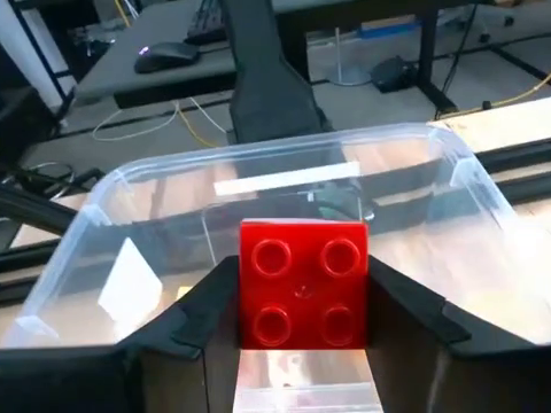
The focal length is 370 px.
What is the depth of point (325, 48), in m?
3.147
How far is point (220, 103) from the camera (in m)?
2.605
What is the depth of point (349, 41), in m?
3.190
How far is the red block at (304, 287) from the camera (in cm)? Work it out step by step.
Physical size ≈ 3.1 cm
Edges: (304, 220), (304, 349)
Size in the image = 349 - 220 = 129 px
Depth = focal length × physical size / size in the image = 370 × 3.1 / 129 = 8.9 cm
